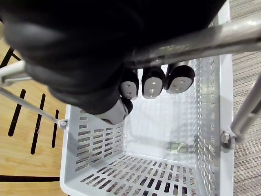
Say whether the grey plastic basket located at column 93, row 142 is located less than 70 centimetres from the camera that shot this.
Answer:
yes
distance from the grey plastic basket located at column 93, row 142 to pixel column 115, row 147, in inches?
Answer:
3.3 inches
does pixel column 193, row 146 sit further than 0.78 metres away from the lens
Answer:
no
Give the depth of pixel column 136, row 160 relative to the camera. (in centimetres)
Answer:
33.0 centimetres
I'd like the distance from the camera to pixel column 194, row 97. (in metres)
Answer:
0.328 metres
